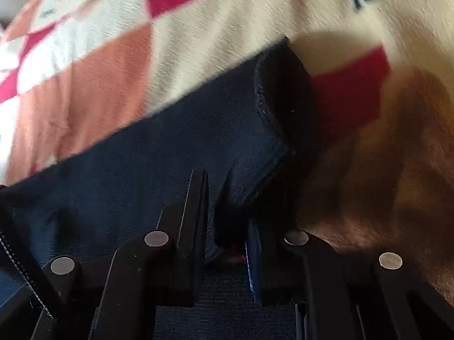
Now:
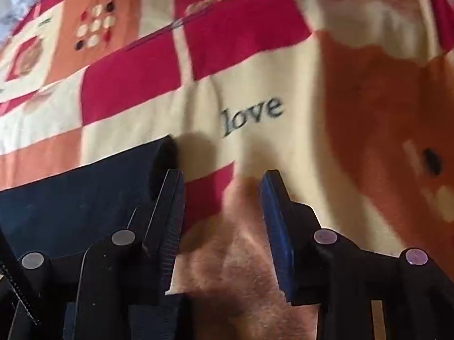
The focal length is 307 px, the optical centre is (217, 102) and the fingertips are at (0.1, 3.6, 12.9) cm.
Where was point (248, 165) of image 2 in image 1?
[402, 47]
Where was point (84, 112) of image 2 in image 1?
[152, 3]
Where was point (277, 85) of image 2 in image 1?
out of view
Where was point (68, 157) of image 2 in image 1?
[137, 59]
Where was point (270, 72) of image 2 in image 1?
out of view
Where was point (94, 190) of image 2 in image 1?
[183, 124]
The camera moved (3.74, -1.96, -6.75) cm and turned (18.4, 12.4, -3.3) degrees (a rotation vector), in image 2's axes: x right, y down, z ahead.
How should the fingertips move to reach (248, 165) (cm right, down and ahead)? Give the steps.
In image 1: (402, 47)
Lens distortion: too large to triangulate
Depth by eye: about 21.0 cm
Right of the camera = (x - centre x) * depth / focal length = (248 - 217) * 21.0 / 307 = 2.1 cm
Down from the camera = (y - centre y) * depth / focal length = (165 - 102) * 21.0 / 307 = 4.3 cm
From the fingertips = (right, down, depth) - fingertips = (2.1, 4.3, 21.0) - (0.1, 3.6, 12.9) = (2.0, 0.7, 8.1) cm
Is that point where the fingertips would close? no
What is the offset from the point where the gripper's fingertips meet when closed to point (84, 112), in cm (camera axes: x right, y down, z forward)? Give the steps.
In image 1: (152, 3)
Lens distortion: too large to triangulate
Depth by eye: about 32.4 cm
Right of the camera: about -15.0 cm
Down from the camera: about 1.1 cm
From the fingertips = (right, down, depth) - fingertips = (-15.0, 1.1, 32.4) - (0.1, 3.6, 12.9) = (-15.1, -2.5, 19.5) cm
Is that point where the fingertips would close? no
